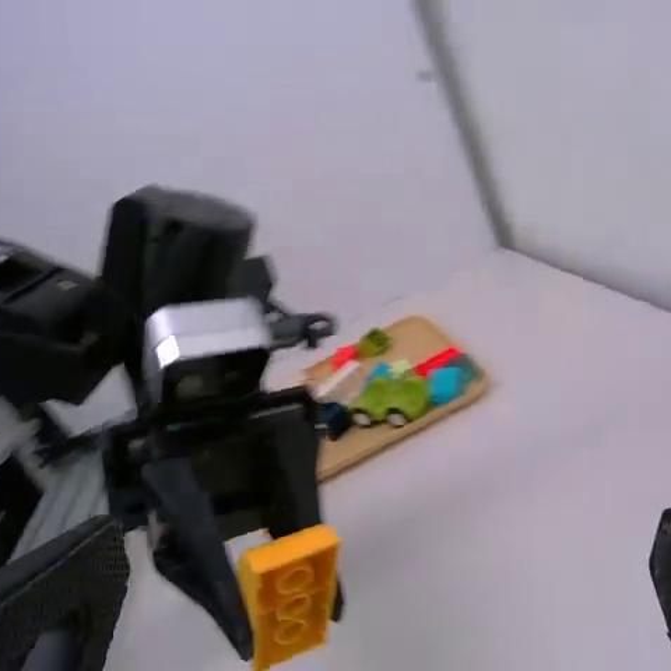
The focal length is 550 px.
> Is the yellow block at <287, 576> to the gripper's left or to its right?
Left
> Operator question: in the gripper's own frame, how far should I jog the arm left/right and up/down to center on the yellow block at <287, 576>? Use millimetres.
Left by 33 millimetres, down by 78 millimetres
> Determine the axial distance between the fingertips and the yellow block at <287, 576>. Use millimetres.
60 millimetres
